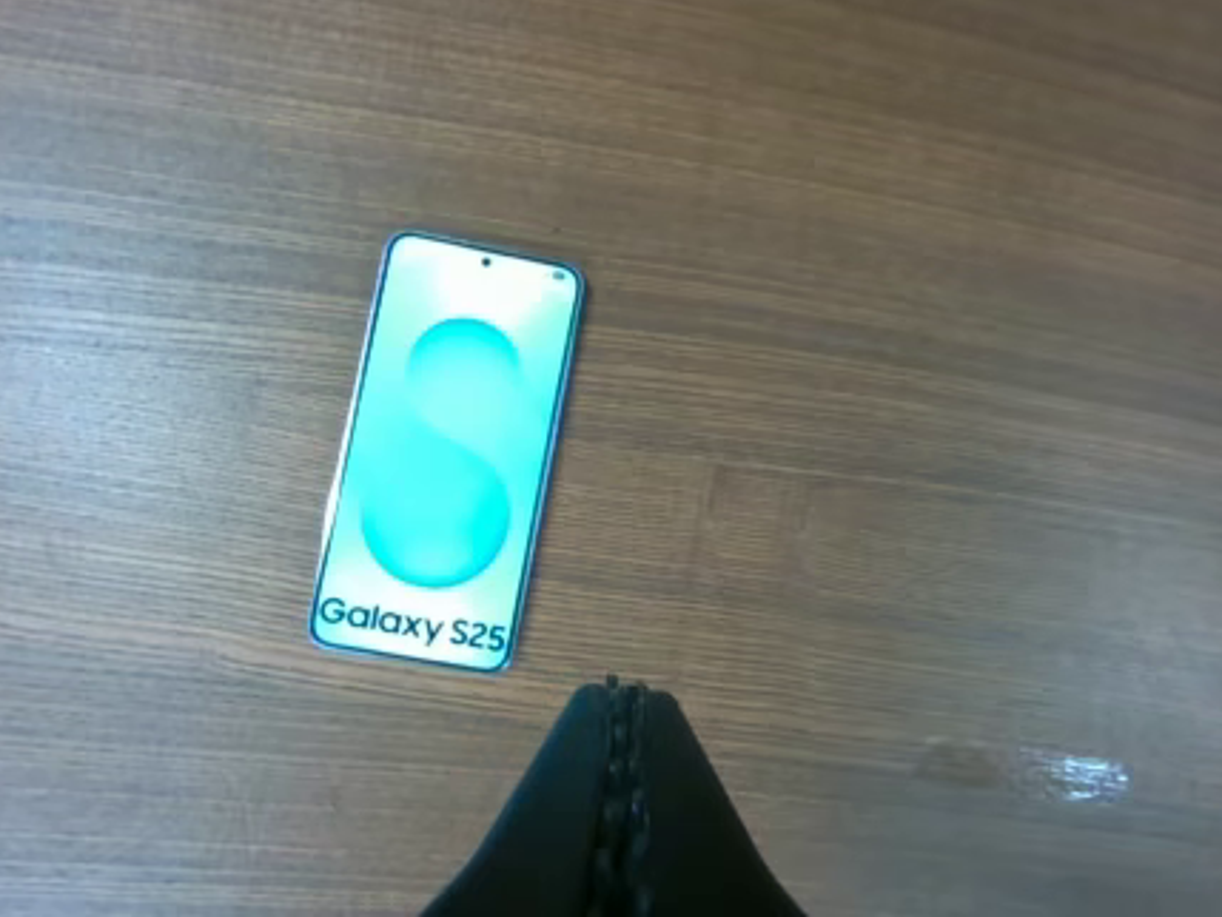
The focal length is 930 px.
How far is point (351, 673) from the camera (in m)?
0.32
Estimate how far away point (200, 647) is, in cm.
31.4
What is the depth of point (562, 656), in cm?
33.3
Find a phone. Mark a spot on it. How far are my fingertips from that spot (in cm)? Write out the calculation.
Where the fingertips would meet: pixel (624, 733), depth ≈ 9.5 cm
Phone: pixel (477, 306), depth ≈ 32.5 cm
Forward = object depth - fingertip depth = 32.5 - 9.5 = 23.0 cm
Right of the fingertips ≈ -5.4 cm
Down from the fingertips ≈ -6.9 cm
Straight-line distance = √(forward² + right² + down²) = √(23.0² + (-5.4)² + (-6.9)²) = 24.6 cm
